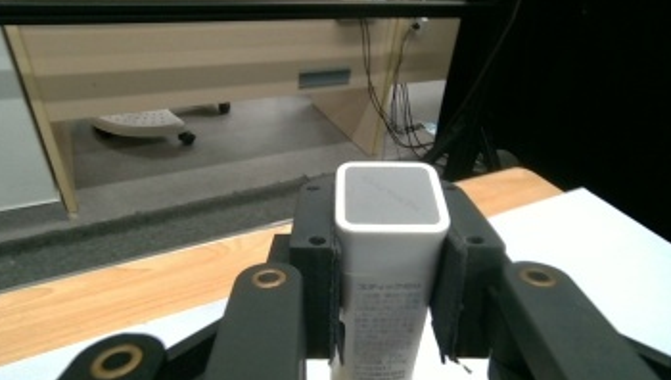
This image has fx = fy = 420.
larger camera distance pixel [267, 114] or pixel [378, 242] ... pixel [267, 114]
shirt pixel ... shirt not visible
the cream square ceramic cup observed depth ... not in the image
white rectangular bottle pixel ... [384, 275]
